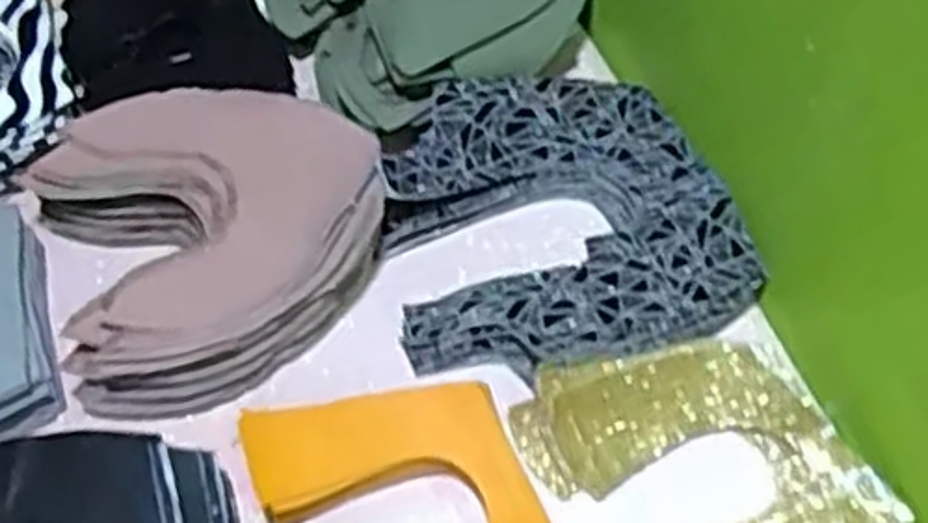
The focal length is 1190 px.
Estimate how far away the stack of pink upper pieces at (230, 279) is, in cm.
66.0
